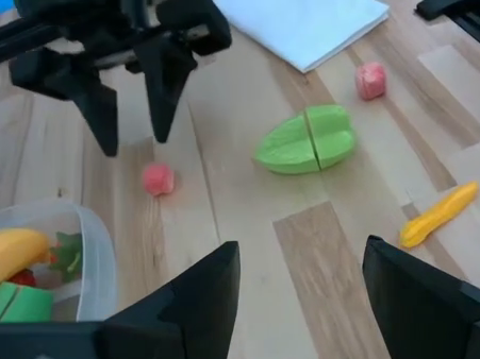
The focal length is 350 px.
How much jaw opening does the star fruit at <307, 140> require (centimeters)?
4.4
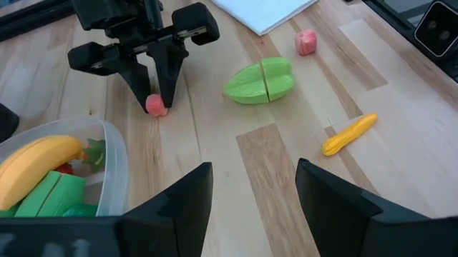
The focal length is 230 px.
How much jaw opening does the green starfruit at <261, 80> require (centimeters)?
4.4
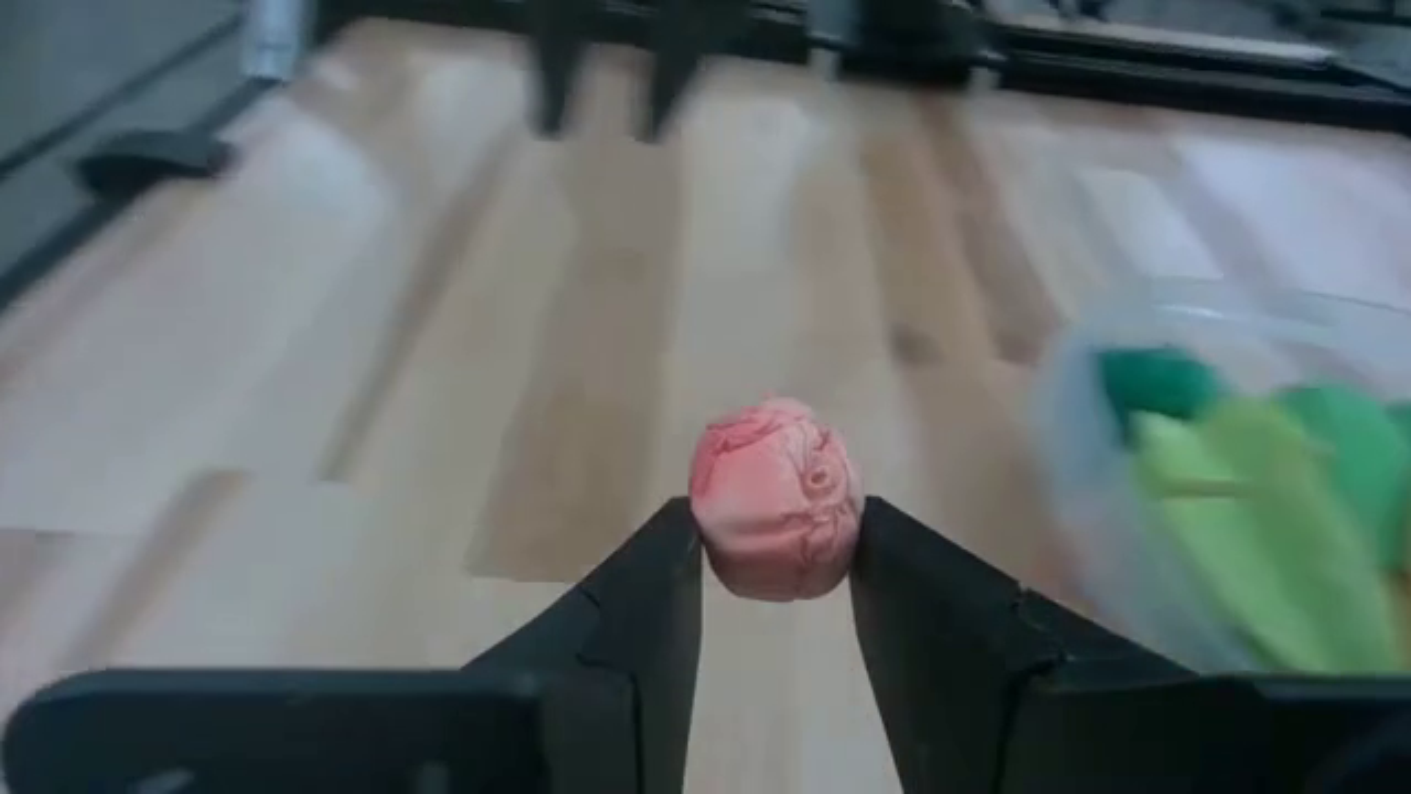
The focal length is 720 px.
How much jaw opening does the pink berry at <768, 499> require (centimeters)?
2.3
